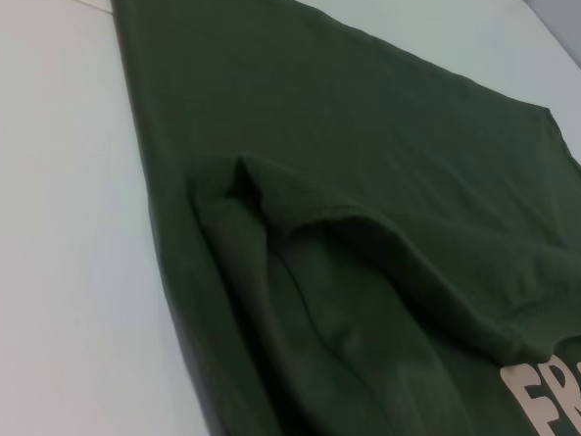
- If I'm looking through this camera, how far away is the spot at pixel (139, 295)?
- 21.2 cm.
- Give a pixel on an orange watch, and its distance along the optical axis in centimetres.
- I don't see the orange watch anywhere in the frame.
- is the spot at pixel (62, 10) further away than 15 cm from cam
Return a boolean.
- True
